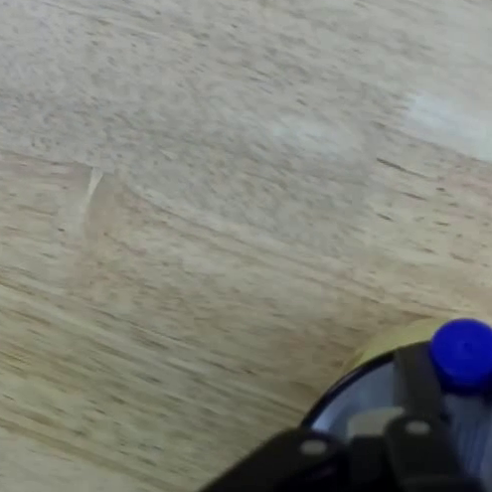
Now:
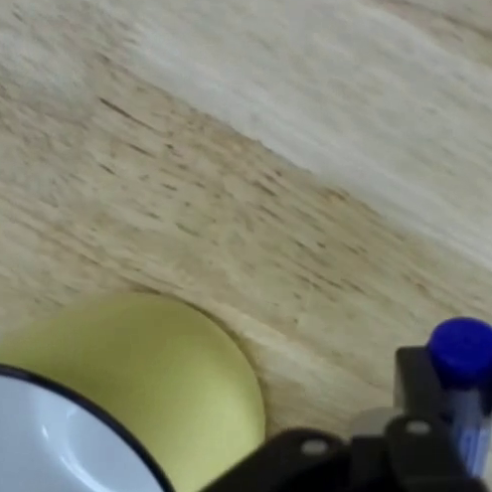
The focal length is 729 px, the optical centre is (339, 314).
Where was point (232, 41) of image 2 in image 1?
[490, 95]
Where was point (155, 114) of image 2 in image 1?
[427, 164]
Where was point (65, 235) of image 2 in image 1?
[346, 281]
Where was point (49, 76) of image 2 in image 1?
[330, 146]
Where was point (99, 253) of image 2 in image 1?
[379, 293]
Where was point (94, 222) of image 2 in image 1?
[374, 265]
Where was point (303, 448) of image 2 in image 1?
on the gripper
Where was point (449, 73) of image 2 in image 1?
out of view
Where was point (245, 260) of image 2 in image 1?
out of view
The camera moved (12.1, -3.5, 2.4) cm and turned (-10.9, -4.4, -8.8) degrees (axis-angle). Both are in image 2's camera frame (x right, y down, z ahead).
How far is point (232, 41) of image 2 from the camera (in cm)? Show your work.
Match in image 1: (490, 95)
Lens distortion: small
With the camera's turn undone = (490, 95) rotated by (10.9, 4.4, 8.8) degrees = (610, -40)
Disparity in x = 610 - 232 = 378 px
Pixels from centre = 610 - 339 = 271 px
Depth = (focal length * move right - pixels from centre * move ahead) / disparity = (729 * 12.1 - 271 * 2.4) / 378 = (8820.9 - 650.4) / 378 = 8170.5 / 378 = 21.6 cm
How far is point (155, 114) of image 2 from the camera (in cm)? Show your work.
Match in image 1: (427, 164)
Lens distortion: small
With the camera's turn undone = (427, 164) rotated by (10.9, 4.4, 8.8) degrees = (526, 30)
Disparity in x = 526 - 155 = 371 px
Pixels from centre = 526 - 339 = 187 px
Depth = (focal length * move right - pixels from centre * move ahead) / disparity = (729 * 12.1 - 187 * 2.4) / 371 = (8820.9 - 448.8) / 371 = 8372.1 / 371 = 22.6 cm
